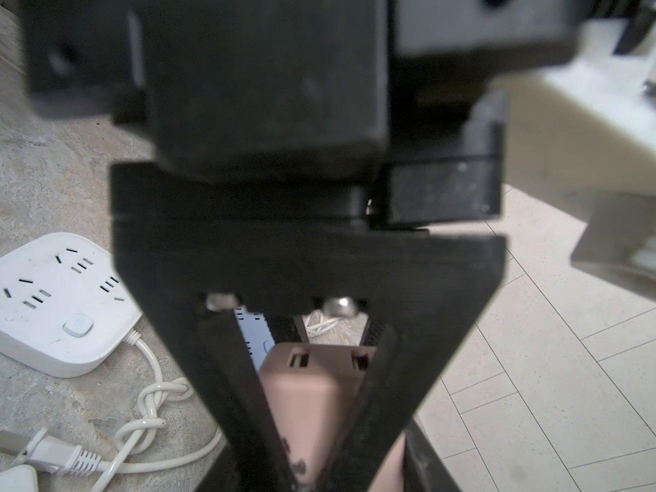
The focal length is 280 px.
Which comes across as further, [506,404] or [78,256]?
[506,404]

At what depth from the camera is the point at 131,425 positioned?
195mm

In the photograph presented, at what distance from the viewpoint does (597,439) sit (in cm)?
45.5

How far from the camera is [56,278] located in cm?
21.3

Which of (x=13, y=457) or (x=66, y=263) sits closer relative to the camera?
(x=13, y=457)

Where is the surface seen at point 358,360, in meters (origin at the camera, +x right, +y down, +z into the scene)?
(0.009, 0.031, 0.077)

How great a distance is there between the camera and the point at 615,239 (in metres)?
0.071

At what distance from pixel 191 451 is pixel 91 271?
0.176 meters

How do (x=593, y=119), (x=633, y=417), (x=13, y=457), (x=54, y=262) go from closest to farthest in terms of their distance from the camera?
(x=593, y=119), (x=13, y=457), (x=54, y=262), (x=633, y=417)

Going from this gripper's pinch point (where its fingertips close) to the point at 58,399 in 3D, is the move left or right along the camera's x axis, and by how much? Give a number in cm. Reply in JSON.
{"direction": "left", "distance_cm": 19.8}

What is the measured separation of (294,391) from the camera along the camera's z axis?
0.223 ft

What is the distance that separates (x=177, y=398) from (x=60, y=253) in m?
0.155

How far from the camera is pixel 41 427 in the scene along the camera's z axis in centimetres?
17.9

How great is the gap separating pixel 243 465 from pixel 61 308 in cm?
23.5

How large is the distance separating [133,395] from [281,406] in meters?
0.241

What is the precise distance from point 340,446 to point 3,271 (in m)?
0.275

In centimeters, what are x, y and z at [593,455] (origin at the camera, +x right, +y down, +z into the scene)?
(44.1, 32.5, 45.2)

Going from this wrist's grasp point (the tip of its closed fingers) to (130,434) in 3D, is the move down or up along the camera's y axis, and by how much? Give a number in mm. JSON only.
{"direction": "down", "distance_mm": 78}

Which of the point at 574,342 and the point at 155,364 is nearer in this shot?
the point at 155,364

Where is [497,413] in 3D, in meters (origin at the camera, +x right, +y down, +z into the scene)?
(0.336, 0.310, 0.538)

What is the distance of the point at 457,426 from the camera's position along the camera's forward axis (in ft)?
1.871

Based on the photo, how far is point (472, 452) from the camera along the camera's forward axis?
1.785 ft

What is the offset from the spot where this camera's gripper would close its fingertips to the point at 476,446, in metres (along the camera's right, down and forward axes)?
(0.304, 0.322, 0.452)

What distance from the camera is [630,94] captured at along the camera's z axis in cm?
5.7

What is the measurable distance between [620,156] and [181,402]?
321 millimetres

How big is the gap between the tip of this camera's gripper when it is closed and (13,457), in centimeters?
20.9

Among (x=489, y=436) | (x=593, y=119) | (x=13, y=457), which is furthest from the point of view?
(x=489, y=436)
